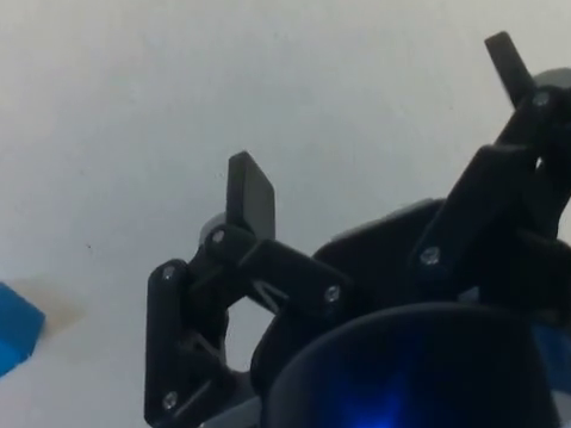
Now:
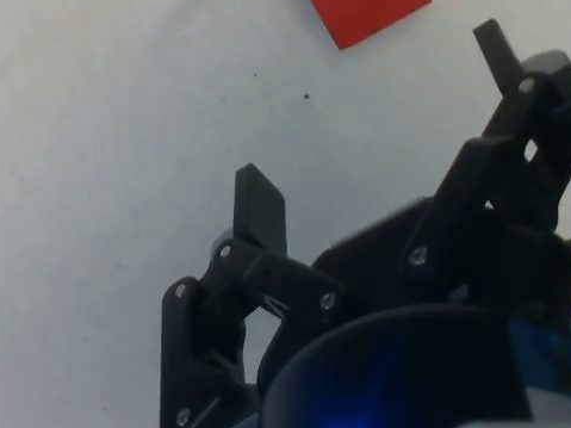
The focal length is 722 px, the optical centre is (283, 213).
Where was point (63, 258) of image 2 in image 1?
[73, 84]
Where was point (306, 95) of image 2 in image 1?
out of view
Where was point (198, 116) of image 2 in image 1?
out of view
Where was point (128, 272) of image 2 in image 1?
[132, 106]
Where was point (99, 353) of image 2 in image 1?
[92, 188]
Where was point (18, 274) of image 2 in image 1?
[27, 96]
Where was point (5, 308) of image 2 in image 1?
[9, 130]
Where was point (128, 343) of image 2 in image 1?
[121, 181]
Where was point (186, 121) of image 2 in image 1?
out of view
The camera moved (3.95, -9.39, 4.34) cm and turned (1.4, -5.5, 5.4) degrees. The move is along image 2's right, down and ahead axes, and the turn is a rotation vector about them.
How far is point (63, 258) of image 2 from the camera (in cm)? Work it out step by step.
In image 1: (73, 84)
Lens distortion: small
Without the rotation = (73, 84) rotated by (-1.4, 5.5, -5.4) degrees = (137, 121)
Shift in y = 121 - 258 = -137 px
Pixels from centre = 121 - 213 = -92 px
Depth = (focal length * move down - pixels from centre * move ahead) / shift = (722 * (-9.39) - (-92) * 4.34) / (-137) = (-6779.58 - (-399.28)) / (-137) = -6380.3 / (-137) = 46.6 cm
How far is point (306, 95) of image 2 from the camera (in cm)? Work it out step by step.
In image 1: out of view, so can't triangulate
Depth ≈ 41.3 cm
